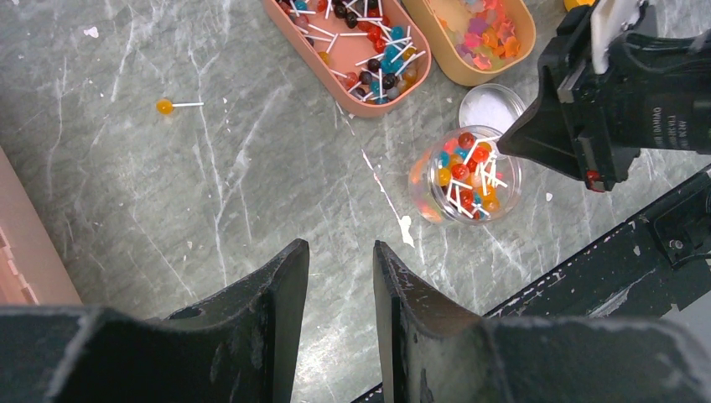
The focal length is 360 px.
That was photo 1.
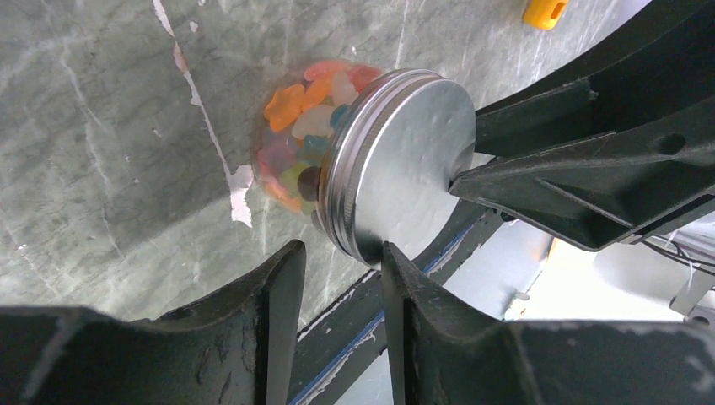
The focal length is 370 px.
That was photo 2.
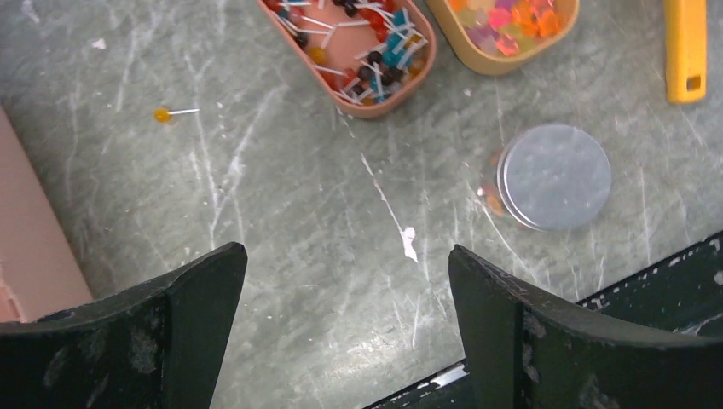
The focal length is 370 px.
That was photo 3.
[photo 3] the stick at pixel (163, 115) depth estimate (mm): 347
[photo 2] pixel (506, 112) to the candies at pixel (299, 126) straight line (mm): 99
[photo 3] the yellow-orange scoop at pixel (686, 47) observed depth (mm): 313
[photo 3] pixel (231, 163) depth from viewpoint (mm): 354
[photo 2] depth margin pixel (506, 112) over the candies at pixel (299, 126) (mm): 27
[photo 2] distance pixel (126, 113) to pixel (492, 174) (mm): 143
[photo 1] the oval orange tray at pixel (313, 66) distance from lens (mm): 362
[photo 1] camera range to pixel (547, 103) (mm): 222
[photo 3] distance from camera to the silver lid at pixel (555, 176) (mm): 281
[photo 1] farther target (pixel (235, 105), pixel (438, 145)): pixel (235, 105)
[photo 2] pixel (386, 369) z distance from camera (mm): 385
